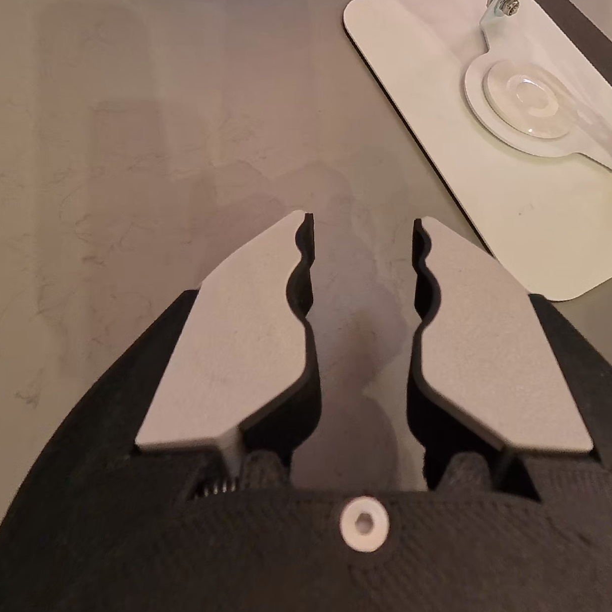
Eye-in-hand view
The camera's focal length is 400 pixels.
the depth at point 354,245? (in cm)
18.2

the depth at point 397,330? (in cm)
17.1

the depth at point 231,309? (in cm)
9.2

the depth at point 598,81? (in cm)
23.2

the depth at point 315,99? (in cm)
20.6

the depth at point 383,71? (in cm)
21.3

